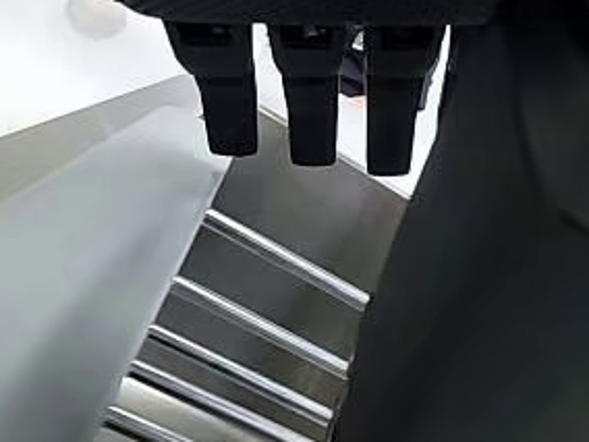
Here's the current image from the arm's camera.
- camera to the spot at pixel (x=378, y=395) distance pls
- 6.4cm
- Depth-wise, which is further back, the spot at pixel (x=15, y=231) or the spot at pixel (x=212, y=171)?
- The spot at pixel (x=212, y=171)
- How far is the spot at pixel (x=79, y=362) from me, looking through this camera?
- 8.1cm
- dist the spot at pixel (x=376, y=378) to the spot at pixel (x=567, y=312)?
- 2.2cm
- please estimate depth for the spot at pixel (x=357, y=360)
- 7.1cm
- does the spot at pixel (x=567, y=312) exceed 11cm in distance from the camera
- No
- the depth at the spot at pixel (x=376, y=378)?
- 6.5cm
- If you measured straight from the spot at pixel (x=79, y=362) to the spot at pixel (x=357, y=360) with a ruler, what would you get?
- 3.6cm
